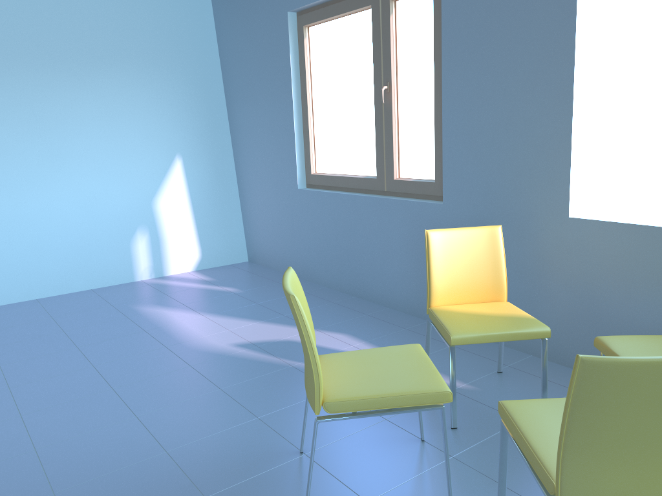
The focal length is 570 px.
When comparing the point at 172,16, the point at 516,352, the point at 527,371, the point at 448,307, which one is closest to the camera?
the point at 448,307

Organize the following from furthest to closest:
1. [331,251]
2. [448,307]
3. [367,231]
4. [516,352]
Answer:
1. [331,251]
2. [367,231]
3. [516,352]
4. [448,307]

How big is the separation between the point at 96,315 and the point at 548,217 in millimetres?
2900

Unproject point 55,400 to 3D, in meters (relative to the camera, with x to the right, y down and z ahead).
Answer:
(-1.26, 0.69, 2.61)

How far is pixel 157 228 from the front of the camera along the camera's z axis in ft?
15.5

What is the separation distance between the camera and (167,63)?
477 centimetres

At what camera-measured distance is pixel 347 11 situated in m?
3.64

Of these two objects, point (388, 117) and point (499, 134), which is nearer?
point (499, 134)

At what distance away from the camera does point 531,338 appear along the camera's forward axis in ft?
7.07

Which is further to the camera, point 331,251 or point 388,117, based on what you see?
point 331,251

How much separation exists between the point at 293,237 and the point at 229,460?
2592mm

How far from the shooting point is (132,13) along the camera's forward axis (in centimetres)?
461

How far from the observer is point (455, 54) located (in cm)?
294

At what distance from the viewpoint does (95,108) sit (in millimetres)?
4448

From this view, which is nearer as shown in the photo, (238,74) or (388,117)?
(388,117)

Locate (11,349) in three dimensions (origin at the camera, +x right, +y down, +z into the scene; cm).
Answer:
(-183, 58, 329)

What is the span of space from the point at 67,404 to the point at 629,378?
232 cm

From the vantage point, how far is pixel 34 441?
226 cm

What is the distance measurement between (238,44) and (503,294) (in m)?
3.28

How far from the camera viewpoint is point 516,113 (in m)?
2.70

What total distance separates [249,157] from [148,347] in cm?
217

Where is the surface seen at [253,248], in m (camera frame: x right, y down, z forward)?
(-0.69, 0.01, 5.09)

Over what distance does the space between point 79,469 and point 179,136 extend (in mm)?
3298
